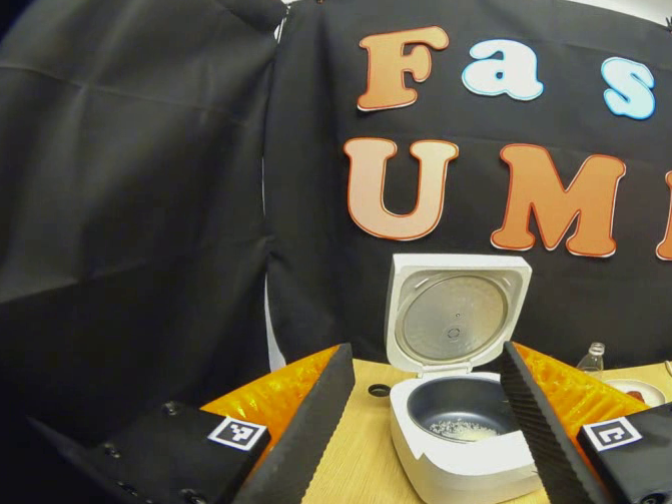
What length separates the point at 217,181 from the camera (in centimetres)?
80.6

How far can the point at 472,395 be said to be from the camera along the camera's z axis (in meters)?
0.49

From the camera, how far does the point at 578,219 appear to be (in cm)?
64.2

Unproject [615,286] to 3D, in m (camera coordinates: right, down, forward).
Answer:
(0.741, 0.135, 0.623)

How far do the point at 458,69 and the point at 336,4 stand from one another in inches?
21.78

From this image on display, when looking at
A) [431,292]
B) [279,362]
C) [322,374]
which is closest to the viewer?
[322,374]

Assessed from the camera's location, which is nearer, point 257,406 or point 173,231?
point 257,406

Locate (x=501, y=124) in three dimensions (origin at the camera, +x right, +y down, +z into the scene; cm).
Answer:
(41.3, -37.5, 68.3)

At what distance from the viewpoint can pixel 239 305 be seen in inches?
36.30

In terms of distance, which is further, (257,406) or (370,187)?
(370,187)

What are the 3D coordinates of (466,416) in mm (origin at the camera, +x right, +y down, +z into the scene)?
(217, 365, 501)

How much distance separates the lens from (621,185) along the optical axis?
572 millimetres

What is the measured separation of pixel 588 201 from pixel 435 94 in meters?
0.54

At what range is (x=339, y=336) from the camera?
1.06 metres

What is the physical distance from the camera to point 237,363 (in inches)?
36.23

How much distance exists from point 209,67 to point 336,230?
0.65 m

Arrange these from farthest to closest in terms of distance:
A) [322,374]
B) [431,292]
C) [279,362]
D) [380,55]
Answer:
[279,362] > [380,55] > [431,292] > [322,374]

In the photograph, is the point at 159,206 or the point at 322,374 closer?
the point at 322,374

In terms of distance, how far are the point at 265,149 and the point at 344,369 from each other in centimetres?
94.2

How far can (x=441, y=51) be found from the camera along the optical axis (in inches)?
27.92

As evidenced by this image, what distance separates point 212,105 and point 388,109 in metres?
0.49

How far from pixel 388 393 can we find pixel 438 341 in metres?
0.30

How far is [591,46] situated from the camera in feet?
1.69
